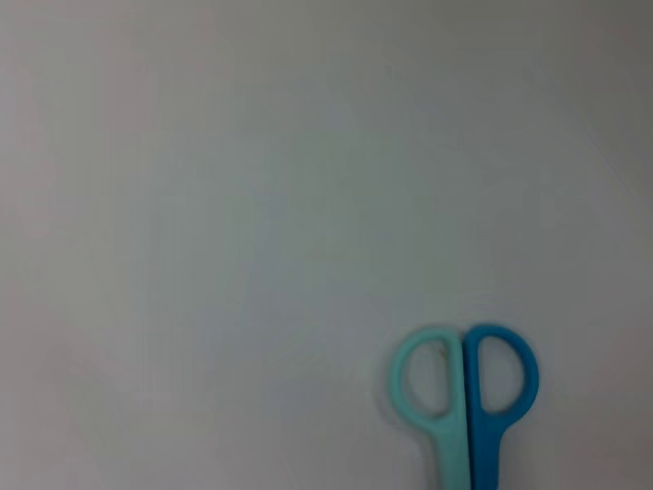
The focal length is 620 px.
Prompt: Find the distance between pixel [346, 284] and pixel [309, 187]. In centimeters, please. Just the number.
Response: 3.5

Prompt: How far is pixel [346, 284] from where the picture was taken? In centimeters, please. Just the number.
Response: 21.0

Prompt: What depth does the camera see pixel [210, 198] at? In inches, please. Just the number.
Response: 8.1

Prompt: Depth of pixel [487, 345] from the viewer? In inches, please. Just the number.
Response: 8.4

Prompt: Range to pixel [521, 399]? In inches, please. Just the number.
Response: 8.4

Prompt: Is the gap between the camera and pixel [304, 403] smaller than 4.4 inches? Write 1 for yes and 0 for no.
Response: 0

